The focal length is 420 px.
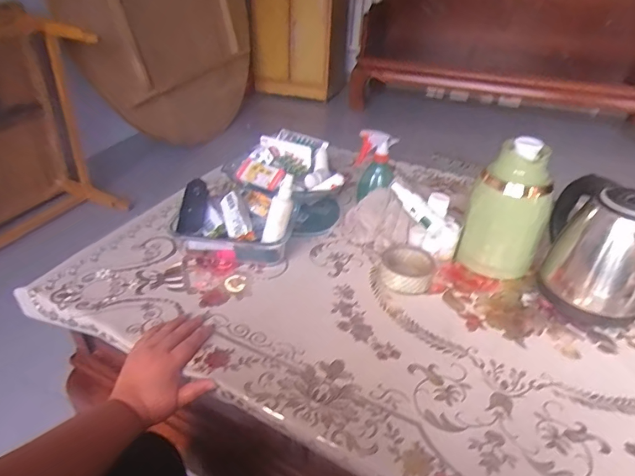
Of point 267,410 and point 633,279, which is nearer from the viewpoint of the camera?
point 267,410

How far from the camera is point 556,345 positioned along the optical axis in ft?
2.058

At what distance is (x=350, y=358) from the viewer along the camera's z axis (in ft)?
1.965

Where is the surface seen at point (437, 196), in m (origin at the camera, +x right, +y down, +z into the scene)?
(0.213, -0.074, 0.748)

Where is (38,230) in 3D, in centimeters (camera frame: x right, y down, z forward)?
(-107.9, -2.9, 163.6)

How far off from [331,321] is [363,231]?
0.210 meters

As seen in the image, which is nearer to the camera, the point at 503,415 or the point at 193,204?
the point at 503,415

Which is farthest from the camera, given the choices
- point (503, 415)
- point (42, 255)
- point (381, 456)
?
point (42, 255)

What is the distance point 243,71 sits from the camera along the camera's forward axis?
8.427ft

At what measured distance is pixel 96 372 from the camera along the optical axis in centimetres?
78.8

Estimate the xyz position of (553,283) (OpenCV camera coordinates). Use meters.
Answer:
(0.390, 0.075, 0.700)

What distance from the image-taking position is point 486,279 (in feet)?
2.443

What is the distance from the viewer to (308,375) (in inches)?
22.39

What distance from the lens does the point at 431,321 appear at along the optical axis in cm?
65.6

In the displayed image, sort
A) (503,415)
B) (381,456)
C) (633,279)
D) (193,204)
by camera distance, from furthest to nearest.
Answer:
(193,204) → (633,279) → (503,415) → (381,456)

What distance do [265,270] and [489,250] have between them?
0.396m

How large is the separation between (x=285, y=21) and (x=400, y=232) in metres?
2.315

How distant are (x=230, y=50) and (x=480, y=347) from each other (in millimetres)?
2291

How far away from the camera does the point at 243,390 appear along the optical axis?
542 mm

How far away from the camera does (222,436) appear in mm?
700

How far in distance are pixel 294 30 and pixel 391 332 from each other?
2.529 m

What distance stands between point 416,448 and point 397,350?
0.470 ft

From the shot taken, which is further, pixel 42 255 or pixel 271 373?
pixel 42 255
